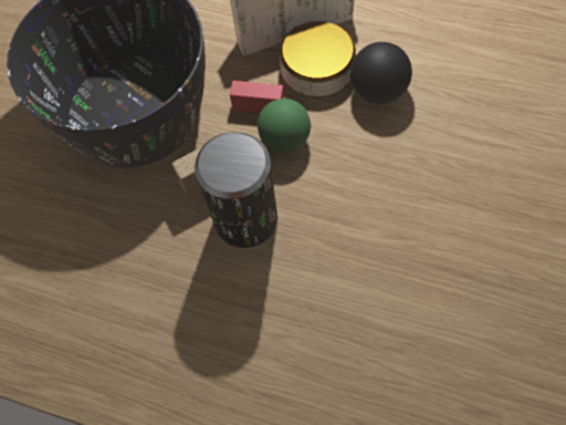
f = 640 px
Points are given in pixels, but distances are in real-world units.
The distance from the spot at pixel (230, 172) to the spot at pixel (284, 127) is 0.12 meters.
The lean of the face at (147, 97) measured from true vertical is 90°.
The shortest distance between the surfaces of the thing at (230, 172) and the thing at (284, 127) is 0.04 meters.
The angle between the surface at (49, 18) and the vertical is 6°.
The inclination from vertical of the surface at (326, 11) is 0°.
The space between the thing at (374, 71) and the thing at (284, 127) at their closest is 0.06 meters.
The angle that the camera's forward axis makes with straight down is 25°.
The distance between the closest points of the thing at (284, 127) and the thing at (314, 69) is 0.03 meters.
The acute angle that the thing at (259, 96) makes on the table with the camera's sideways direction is 8°.
